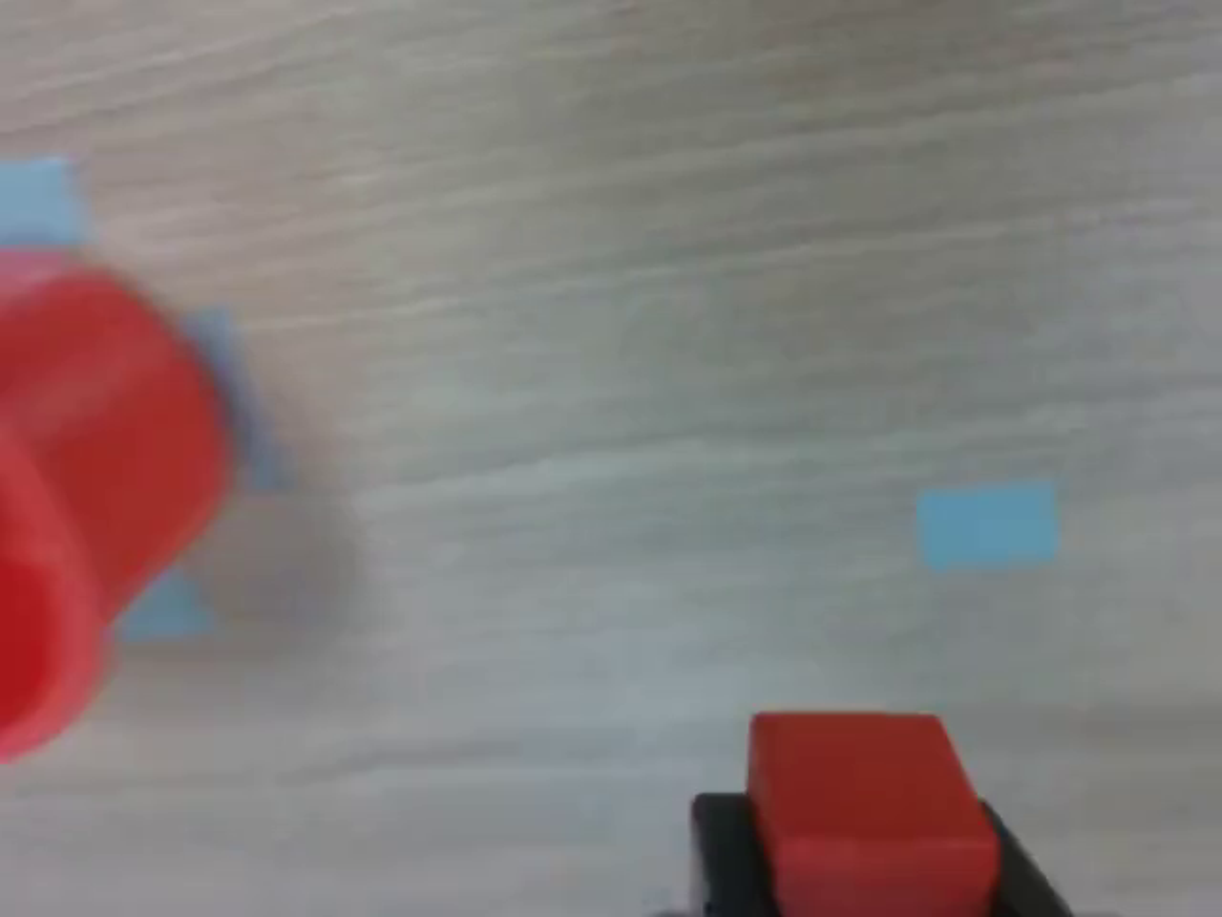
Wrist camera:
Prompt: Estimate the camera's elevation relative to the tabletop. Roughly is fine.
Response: about 226 mm

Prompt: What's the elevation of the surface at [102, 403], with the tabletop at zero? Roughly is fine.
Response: about 39 mm

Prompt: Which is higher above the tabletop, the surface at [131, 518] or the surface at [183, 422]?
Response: the surface at [131, 518]

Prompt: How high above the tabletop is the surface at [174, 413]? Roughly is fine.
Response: about 18 mm

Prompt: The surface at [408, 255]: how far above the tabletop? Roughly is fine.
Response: about 0 mm

